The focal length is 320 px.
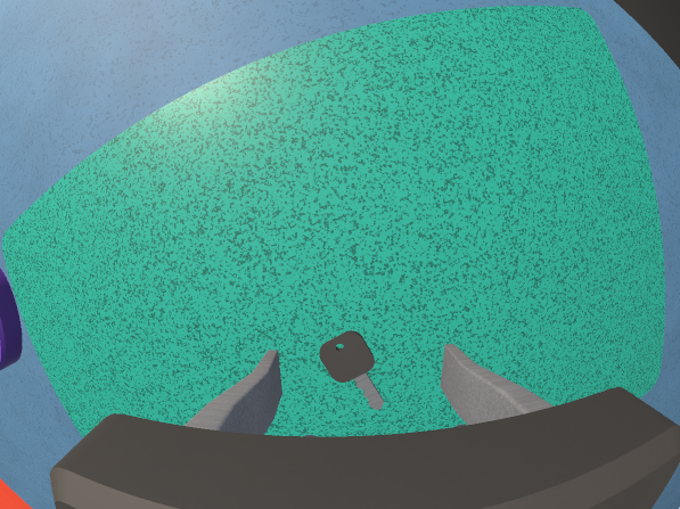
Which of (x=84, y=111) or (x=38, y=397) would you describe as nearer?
(x=84, y=111)

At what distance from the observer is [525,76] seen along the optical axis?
13.0 centimetres

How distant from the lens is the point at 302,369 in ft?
0.483

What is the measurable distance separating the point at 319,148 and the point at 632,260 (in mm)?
202

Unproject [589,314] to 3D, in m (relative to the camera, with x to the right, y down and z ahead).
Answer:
(0.148, 0.035, 0.145)

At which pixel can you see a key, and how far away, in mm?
[351, 363], 143 mm

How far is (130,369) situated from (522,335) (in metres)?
0.221

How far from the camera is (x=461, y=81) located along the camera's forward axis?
0.429 feet

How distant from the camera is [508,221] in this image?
139 mm

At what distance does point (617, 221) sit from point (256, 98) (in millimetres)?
213

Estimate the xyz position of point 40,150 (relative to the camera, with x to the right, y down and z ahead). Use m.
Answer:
(-0.197, -0.070, 0.134)

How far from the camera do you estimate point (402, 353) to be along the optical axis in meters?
0.146

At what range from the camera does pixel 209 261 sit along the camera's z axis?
0.463ft

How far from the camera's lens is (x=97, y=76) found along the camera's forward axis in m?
0.130

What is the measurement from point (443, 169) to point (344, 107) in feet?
0.174

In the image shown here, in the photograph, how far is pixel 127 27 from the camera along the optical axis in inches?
4.97

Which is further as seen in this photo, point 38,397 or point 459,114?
point 38,397
